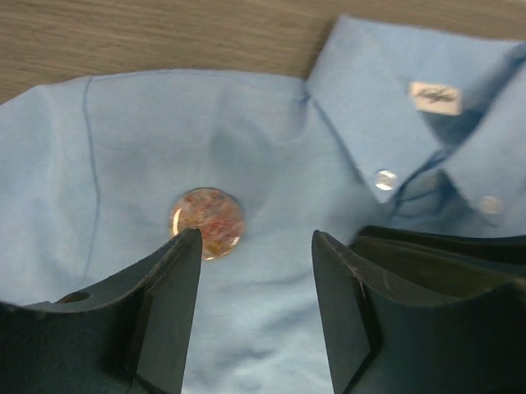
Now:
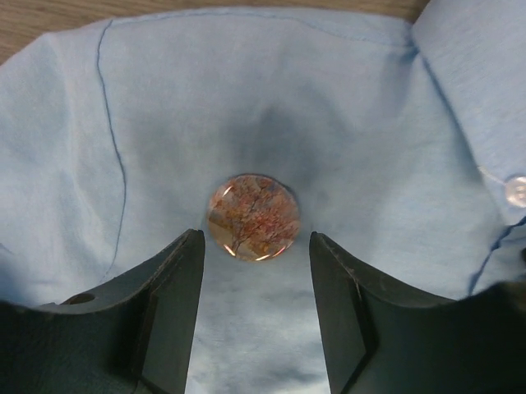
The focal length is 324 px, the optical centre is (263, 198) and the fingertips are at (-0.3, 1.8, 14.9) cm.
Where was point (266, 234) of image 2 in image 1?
[218, 235]
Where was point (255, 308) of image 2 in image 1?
[212, 300]
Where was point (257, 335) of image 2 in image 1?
[216, 324]
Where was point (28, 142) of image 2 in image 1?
[9, 172]
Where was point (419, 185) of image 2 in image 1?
[322, 186]
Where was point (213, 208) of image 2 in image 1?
[174, 217]
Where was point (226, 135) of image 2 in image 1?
[183, 157]
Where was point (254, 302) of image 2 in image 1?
[211, 295]
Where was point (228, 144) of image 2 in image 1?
[185, 164]
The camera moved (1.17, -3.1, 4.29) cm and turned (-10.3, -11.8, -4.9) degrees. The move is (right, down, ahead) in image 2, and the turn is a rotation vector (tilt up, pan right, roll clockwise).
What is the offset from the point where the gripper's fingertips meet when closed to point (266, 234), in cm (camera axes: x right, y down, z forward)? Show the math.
Match in image 1: (218, 235)
Lens distortion: small
Corrected for the turn = (218, 235) rotated by (10.3, 11.8, 4.9) degrees = (285, 175)
Disparity in y = 175 - 234 = -59 px
Pixels from centre = 175 - 198 = -23 px
Depth = (focal length * move down - pixels from centre * move ahead) / disparity = (324 * (-3.1) - (-23) * 4.29) / (-59) = (-1004.4 - (-98.67)) / (-59) = -905.73 / (-59) = 15.4 cm
Right of the camera = (x - centre x) * depth / focal length = (266 - 263) * 15.4 / 324 = 0.1 cm
Down from the camera = (y - centre y) * depth / focal length = (234 - 198) * 15.4 / 324 = 1.7 cm
From the fingertips = (right, down, depth) - fingertips = (0.1, 1.7, 15.4) - (-0.3, 1.8, 14.9) = (0.4, -0.1, 0.5) cm
If I closed now, would that point be between the fingertips? yes
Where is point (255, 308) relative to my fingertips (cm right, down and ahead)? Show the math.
Match in image 1: (212, 300)
Lens distortion: small
Corrected for the turn = (212, 300) rotated by (10.3, 11.8, 4.9) degrees = (274, 236)
Disparity in y = 236 - 308 = -72 px
Pixels from centre = 236 - 198 = 38 px
Depth = (focal length * move down - pixels from centre * move ahead) / disparity = (324 * (-3.1) - 38 * 4.29) / (-72) = (-1004.4 - 163.02) / (-72) = -1167.42 / (-72) = 16.2 cm
Right of the camera = (x - centre x) * depth / focal length = (255 - 263) * 16.2 / 324 = -0.4 cm
Down from the camera = (y - centre y) * depth / focal length = (308 - 198) * 16.2 / 324 = 5.5 cm
From the fingertips = (right, down, depth) - fingertips = (-0.4, 5.5, 16.2) - (-0.3, 1.8, 14.9) = (-0.1, 3.7, 1.3) cm
If I closed now, would that point be between the fingertips? no
